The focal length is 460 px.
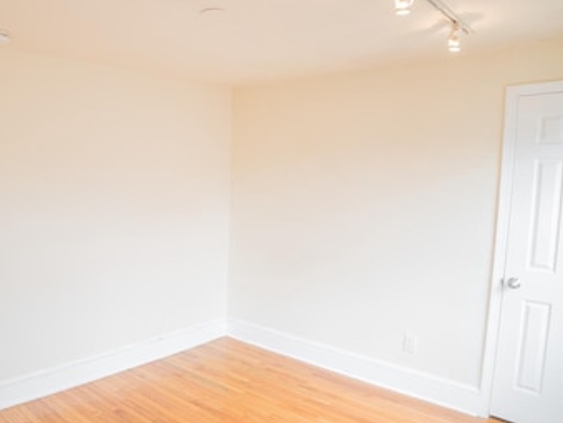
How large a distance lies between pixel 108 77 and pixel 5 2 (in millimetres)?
1344

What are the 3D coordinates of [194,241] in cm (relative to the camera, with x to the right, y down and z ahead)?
(-84, 28, 420)

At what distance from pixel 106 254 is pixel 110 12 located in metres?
1.92

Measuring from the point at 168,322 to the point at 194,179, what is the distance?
4.33ft

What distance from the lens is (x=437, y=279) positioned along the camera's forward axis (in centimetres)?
347

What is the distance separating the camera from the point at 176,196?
13.0 feet

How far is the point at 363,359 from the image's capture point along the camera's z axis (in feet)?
12.4

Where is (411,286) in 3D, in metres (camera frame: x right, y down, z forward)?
(0.91, 0.55, 3.56)

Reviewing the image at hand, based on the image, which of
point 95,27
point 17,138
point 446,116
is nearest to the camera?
point 95,27

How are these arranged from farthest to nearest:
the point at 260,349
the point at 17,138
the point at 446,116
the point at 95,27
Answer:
the point at 260,349 > the point at 446,116 > the point at 17,138 > the point at 95,27

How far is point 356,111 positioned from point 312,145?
0.46m

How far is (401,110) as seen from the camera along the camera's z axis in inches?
139

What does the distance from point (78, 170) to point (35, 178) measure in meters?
0.33

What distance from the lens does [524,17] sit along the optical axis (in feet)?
8.37

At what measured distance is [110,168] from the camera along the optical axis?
11.1 ft

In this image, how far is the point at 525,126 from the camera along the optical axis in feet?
10.2

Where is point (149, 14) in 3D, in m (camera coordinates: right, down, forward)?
(-0.67, -0.99, 2.21)

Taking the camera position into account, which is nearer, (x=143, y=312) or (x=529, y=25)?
(x=529, y=25)

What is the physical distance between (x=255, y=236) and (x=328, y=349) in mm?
1192

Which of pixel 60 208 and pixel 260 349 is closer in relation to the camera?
pixel 60 208

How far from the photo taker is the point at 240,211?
4.45 metres

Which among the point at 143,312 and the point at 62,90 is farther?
the point at 143,312

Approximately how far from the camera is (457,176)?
11.0 feet
